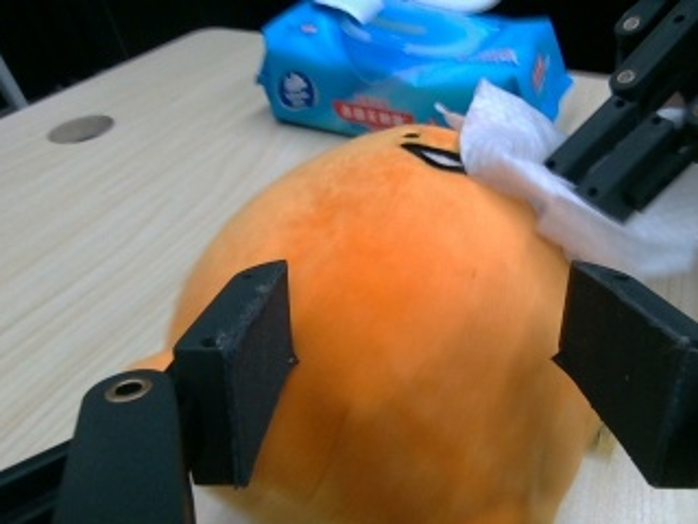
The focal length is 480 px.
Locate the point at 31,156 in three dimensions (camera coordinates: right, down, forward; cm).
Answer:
(-23.7, -7.9, 37.3)

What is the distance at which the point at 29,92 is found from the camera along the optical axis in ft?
6.095

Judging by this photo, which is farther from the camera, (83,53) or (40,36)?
(83,53)

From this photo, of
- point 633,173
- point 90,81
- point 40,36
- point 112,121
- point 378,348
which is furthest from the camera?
point 40,36

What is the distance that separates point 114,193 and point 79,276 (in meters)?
0.079

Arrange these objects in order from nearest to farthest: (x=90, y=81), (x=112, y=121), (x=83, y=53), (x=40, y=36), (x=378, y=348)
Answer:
(x=378, y=348), (x=112, y=121), (x=90, y=81), (x=40, y=36), (x=83, y=53)

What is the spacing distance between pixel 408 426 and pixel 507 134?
0.095 metres

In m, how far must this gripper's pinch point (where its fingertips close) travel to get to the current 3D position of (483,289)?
0.017

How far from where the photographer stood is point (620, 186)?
0.434 feet

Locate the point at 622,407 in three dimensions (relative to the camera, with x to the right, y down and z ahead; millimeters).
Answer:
(46, 24, 75)

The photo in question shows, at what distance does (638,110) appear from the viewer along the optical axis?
0.150 metres

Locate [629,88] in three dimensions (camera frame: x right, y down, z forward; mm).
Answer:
(92, -57, 148)

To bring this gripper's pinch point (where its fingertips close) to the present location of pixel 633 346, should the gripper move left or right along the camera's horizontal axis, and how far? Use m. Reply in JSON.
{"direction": "right", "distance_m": 0.027}

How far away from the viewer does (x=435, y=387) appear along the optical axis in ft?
0.313

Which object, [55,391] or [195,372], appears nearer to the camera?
[195,372]

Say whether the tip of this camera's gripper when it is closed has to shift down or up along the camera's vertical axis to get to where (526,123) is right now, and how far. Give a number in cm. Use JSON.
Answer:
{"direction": "up", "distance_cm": 5.4}

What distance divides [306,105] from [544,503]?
0.302m

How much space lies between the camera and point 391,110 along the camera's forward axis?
31.7 centimetres

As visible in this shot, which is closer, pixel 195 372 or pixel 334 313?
pixel 195 372

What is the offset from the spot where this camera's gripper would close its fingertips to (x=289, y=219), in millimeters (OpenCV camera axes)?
(-33, -18, 4)

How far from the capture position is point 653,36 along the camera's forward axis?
15.1 centimetres

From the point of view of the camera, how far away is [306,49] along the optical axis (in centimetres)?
33.1

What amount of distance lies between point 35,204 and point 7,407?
0.534ft

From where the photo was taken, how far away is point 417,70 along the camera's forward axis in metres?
0.299

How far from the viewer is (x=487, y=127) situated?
0.146 m

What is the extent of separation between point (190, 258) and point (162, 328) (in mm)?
50

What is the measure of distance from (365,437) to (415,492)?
0.017m
